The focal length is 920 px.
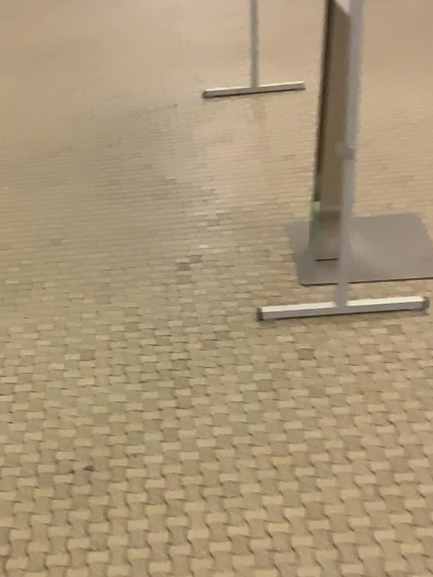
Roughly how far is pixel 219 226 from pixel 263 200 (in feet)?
0.76

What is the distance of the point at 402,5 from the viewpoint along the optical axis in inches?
201

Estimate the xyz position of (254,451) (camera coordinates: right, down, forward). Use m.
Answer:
(0.08, 0.35, 1.98)

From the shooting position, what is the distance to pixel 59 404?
2.16 m

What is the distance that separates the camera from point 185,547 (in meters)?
1.74

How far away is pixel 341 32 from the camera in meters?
2.47

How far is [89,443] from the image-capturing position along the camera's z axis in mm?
2026

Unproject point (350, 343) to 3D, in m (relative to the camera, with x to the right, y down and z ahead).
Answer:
(0.33, 0.14, 2.32)

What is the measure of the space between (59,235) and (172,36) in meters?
2.28

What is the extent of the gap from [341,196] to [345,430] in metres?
0.73

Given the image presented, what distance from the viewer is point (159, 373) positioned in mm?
2248

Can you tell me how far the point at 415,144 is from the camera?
344cm

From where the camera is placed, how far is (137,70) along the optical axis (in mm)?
4400

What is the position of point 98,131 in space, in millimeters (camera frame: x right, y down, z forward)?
(-475, -629, 3726)

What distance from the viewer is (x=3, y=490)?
190cm
